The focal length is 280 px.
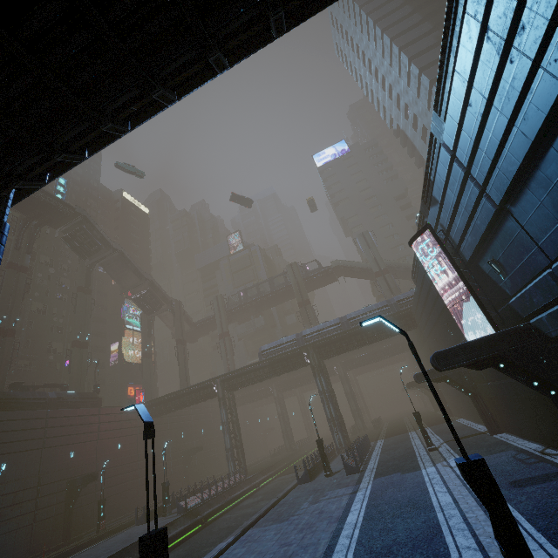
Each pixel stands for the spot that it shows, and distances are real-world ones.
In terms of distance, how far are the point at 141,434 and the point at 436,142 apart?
153ft

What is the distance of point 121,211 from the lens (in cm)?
7006

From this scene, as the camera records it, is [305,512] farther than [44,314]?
No

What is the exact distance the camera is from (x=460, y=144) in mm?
9758

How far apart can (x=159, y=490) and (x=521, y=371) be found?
45.7 meters

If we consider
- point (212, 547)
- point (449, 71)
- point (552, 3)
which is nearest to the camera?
point (552, 3)

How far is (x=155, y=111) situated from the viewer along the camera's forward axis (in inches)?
298

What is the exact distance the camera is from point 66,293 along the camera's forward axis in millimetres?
49000

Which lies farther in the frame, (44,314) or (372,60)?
(372,60)

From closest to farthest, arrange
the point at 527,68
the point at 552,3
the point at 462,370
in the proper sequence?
the point at 552,3 → the point at 527,68 → the point at 462,370

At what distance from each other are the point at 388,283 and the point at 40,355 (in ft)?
177

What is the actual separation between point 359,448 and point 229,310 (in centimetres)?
3832

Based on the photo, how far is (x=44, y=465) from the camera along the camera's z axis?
90.9ft

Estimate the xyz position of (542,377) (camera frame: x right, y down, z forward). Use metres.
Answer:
(8.94, 3.35, 9.45)

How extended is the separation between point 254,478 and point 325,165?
2859 inches

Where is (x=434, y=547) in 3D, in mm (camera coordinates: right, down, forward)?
(4338, 7498, 7777)

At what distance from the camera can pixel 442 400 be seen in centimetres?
3481

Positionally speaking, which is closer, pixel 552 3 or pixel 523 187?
pixel 552 3

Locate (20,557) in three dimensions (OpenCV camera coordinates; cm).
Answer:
(-2203, 2374, 2378)

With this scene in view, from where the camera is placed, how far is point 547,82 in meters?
5.88

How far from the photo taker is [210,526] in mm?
21562

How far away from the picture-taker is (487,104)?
7.82m

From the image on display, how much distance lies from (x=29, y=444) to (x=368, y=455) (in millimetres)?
32258
